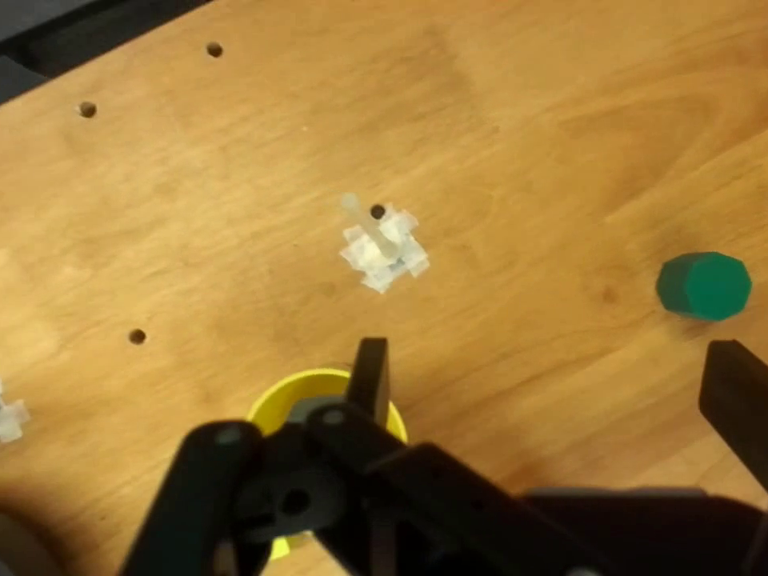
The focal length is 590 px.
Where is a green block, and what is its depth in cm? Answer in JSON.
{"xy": [703, 286], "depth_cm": 33.0}
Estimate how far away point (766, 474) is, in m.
0.131
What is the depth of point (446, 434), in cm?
36.1
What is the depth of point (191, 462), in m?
0.100
